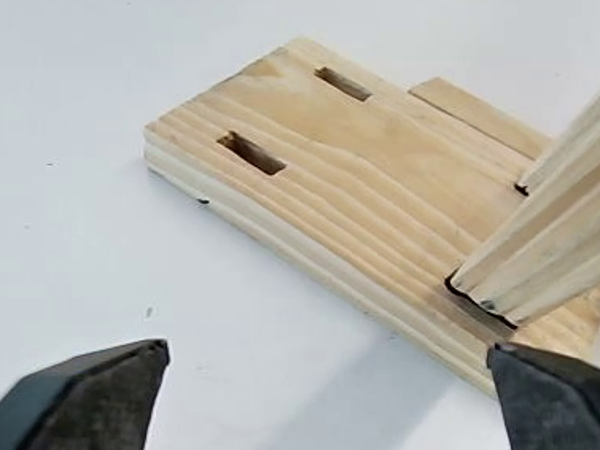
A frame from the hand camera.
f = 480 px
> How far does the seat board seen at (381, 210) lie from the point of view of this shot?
approximately 24 centimeters
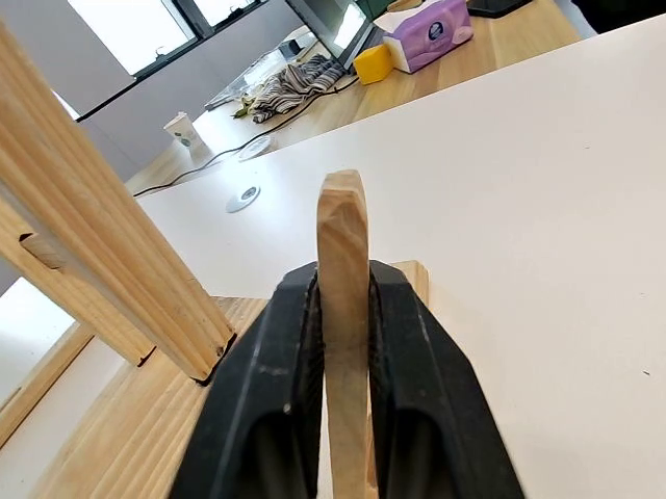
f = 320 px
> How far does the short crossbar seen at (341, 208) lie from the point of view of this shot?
approximately 8 centimeters
